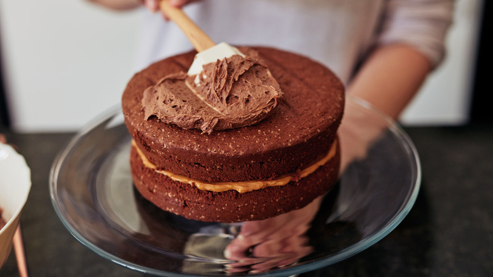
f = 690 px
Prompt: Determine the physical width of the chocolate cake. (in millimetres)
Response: 194

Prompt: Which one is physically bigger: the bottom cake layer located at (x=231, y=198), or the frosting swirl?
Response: bottom cake layer

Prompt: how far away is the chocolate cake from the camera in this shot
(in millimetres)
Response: 607

